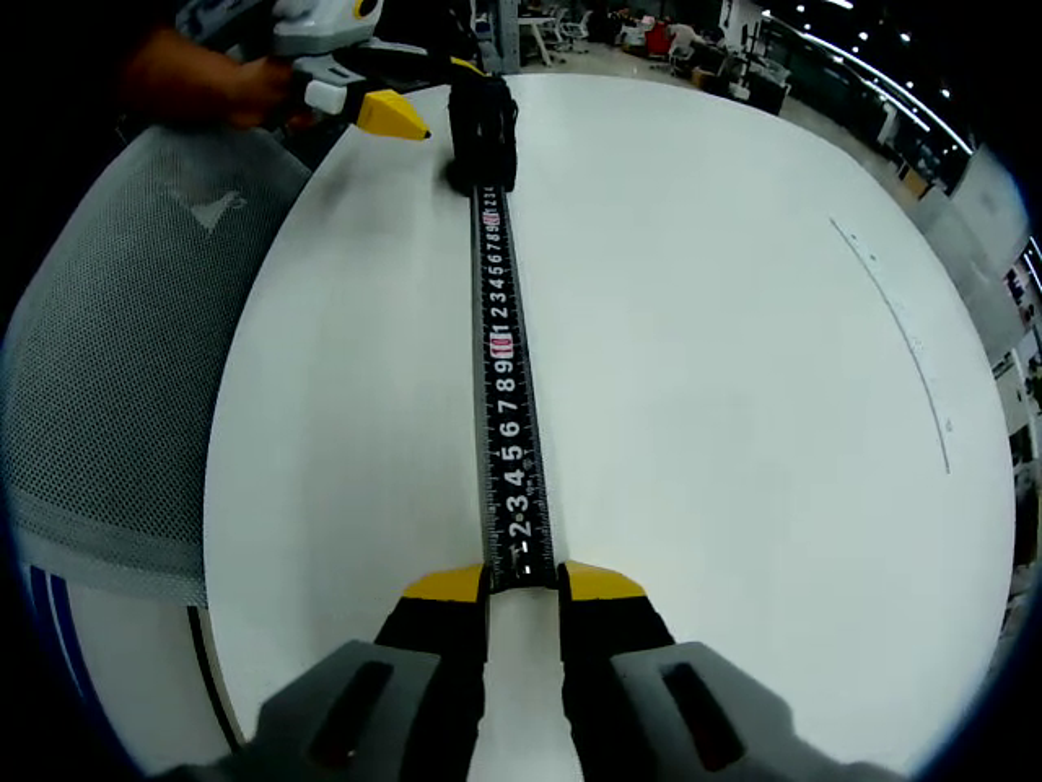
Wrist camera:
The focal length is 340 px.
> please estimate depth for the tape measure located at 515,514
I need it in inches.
4.7in.
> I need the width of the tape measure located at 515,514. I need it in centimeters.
2.4cm.
